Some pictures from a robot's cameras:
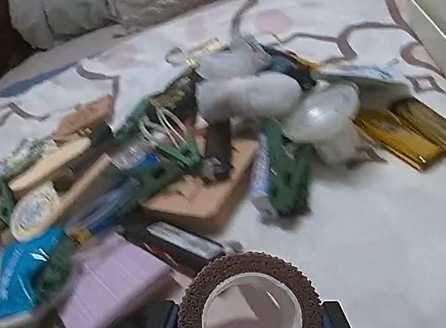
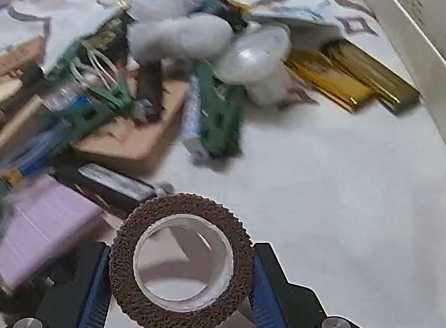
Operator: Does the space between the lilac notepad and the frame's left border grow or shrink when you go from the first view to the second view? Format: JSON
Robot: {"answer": "shrink"}
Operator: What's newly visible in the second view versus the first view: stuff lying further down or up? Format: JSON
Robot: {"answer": "down"}
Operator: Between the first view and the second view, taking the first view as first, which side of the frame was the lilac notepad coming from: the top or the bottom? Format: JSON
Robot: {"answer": "the bottom"}
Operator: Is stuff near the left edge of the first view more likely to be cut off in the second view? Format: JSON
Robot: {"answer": "yes"}
